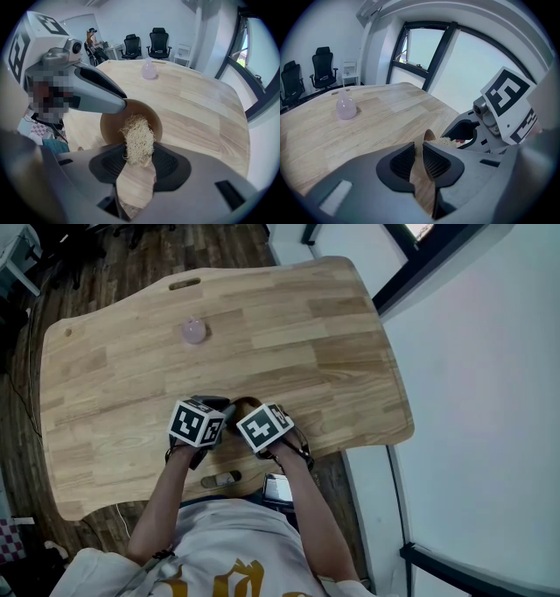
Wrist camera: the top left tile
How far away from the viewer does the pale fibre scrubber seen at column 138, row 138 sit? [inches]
4.1 in.

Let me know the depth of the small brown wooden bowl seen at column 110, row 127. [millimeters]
129 mm.

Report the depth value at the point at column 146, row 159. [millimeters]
90 mm.

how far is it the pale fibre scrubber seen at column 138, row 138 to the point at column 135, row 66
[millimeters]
482 mm.

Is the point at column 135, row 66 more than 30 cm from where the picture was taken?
Yes.

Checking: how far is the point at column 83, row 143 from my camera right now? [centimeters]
18.4 cm.

